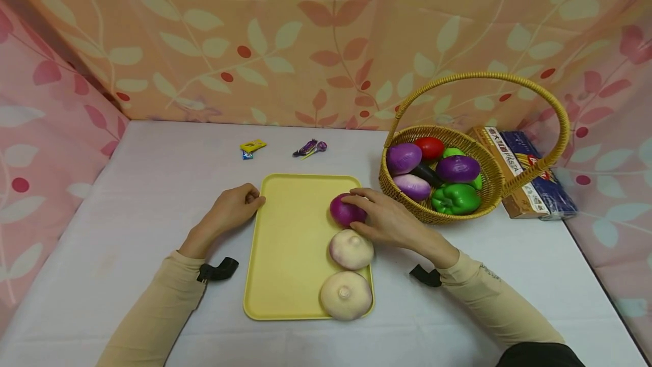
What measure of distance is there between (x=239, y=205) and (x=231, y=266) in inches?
4.55

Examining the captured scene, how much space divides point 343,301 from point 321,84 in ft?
1.49

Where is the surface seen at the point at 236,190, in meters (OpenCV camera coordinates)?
(-0.169, 0.015, 0.445)

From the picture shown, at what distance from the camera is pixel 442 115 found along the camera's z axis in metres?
0.59

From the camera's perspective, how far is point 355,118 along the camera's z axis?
0.60m

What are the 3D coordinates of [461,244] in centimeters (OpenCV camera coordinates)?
(28.1, 14.0, 49.8)

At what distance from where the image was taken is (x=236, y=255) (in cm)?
42.5

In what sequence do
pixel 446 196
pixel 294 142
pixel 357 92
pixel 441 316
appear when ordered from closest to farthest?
pixel 441 316 < pixel 446 196 < pixel 357 92 < pixel 294 142

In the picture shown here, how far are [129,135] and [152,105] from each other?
0.313 ft

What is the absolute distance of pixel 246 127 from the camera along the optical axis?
609mm

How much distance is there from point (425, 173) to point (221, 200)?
1.371ft

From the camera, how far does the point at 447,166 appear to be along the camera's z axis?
495 millimetres

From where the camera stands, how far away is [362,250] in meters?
0.40

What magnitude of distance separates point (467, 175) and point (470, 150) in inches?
4.42

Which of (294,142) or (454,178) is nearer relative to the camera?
(454,178)

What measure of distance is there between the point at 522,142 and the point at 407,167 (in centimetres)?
38.9

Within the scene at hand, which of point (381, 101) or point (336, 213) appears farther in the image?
point (381, 101)

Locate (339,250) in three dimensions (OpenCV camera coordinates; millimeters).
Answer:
(20, 126, 403)

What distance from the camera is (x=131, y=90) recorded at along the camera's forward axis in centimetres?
49.7

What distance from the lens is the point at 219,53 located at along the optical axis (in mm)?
437

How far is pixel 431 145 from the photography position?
0.55 m

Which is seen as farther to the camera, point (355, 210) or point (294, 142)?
point (294, 142)

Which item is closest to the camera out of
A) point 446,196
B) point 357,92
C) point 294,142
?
point 446,196
